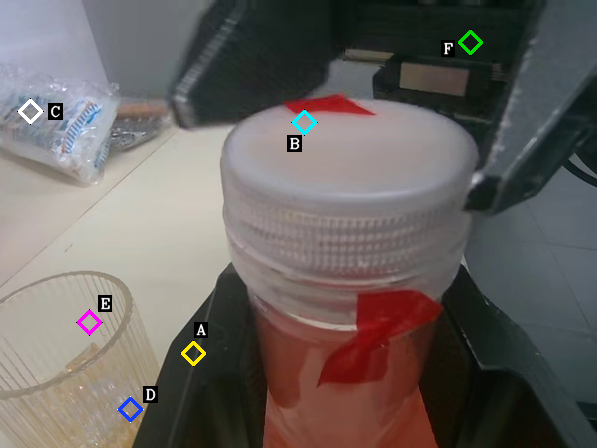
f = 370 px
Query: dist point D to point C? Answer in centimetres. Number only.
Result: 47
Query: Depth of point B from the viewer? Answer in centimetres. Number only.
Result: 6
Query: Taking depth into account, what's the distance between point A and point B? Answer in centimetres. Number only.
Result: 4
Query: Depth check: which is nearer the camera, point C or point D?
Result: point D
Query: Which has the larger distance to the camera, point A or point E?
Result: point E
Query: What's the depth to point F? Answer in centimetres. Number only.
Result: 8
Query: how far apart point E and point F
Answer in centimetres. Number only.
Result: 21
